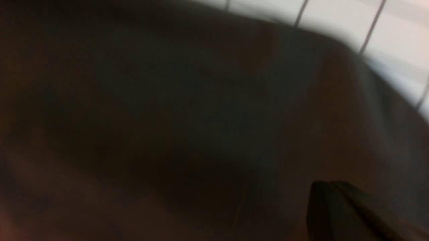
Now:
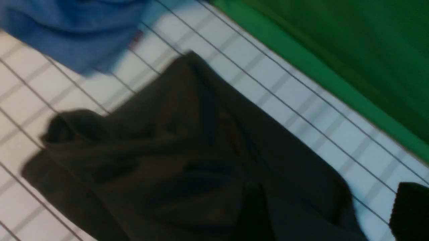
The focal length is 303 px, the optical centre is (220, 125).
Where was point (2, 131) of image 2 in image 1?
out of view
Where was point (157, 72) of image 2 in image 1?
out of view
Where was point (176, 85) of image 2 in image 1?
out of view
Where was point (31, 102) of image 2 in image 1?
out of view
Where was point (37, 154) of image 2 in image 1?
out of view
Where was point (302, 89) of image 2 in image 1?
out of view
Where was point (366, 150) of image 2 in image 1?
out of view
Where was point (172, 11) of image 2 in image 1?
out of view
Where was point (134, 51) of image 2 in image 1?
out of view
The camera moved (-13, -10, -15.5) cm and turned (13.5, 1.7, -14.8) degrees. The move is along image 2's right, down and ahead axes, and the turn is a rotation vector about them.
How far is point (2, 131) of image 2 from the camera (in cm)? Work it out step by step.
In image 1: out of view, so can't triangulate
Estimated depth ≈ 34.9 cm
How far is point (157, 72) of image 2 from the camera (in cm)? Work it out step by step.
In image 1: out of view, so can't triangulate
Estimated depth ≈ 39.4 cm
